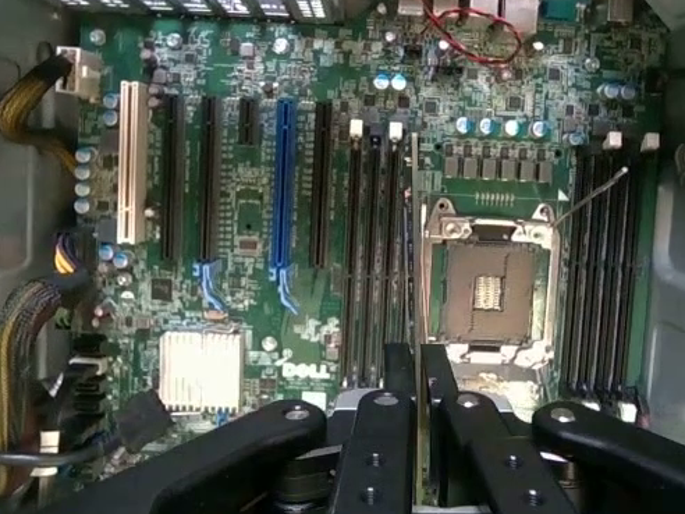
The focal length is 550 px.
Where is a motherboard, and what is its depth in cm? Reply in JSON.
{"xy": [263, 160], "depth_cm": 30.4}
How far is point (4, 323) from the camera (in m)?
0.22
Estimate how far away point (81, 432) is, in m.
0.30
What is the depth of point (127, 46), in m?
0.30
